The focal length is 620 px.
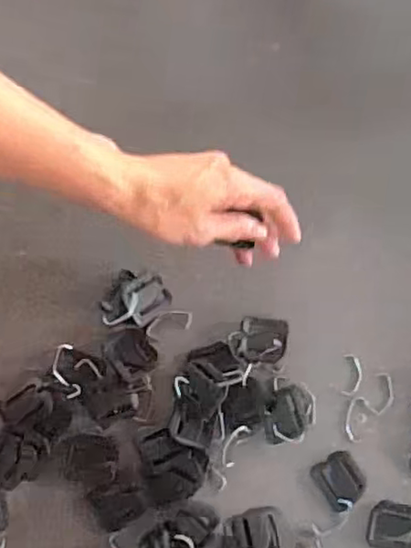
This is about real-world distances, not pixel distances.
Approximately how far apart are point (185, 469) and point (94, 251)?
191mm

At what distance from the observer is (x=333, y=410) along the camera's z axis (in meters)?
0.495

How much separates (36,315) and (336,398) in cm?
25.6

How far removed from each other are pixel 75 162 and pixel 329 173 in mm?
268

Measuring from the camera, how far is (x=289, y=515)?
478 mm

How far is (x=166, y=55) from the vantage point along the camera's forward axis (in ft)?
1.788

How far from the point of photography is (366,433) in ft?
1.606

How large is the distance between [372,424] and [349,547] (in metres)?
0.096

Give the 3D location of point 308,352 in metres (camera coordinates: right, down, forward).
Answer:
(0.083, 0.064, 0.507)

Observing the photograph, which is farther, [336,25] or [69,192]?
[336,25]

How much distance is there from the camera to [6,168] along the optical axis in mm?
335

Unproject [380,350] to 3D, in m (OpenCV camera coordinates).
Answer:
(0.143, 0.062, 0.509)

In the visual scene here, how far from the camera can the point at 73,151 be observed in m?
0.340

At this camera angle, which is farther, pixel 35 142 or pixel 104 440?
pixel 104 440

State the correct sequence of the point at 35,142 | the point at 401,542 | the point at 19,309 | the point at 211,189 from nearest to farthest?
1. the point at 35,142
2. the point at 211,189
3. the point at 401,542
4. the point at 19,309

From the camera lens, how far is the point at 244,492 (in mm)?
480

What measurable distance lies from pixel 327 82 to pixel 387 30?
6.7cm

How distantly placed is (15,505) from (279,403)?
215 mm

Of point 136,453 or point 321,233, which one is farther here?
point 321,233

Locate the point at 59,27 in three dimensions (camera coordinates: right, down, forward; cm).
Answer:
(-12.5, -21.0, 53.5)

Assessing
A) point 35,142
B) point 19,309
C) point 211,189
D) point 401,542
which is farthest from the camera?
point 19,309

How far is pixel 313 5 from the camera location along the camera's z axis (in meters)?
0.532

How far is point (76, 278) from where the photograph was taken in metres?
0.525
